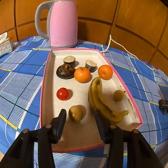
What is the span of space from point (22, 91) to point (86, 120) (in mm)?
172

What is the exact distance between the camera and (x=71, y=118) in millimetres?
125

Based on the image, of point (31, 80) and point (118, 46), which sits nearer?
point (31, 80)

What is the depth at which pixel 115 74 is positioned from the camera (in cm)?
21.2

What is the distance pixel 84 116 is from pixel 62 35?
12.37 inches

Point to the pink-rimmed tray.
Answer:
(44,82)

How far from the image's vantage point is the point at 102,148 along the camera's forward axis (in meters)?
0.105

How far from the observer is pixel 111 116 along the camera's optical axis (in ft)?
0.418

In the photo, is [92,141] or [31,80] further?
[31,80]

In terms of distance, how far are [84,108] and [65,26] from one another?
313mm

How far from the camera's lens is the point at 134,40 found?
1.313 ft

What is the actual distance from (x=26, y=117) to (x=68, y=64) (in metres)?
0.163

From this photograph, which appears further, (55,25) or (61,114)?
(55,25)

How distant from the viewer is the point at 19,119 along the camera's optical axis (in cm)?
11.3

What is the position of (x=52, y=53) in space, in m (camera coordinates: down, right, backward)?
(-0.116, -0.115, -0.268)

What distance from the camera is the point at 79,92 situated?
18.2 cm

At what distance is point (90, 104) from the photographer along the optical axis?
0.146 meters

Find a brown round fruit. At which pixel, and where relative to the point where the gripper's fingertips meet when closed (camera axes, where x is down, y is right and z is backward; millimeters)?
(75, 113), offset (3, -7, 3)

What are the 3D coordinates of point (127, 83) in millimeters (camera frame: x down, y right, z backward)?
(-3, 147, -243)
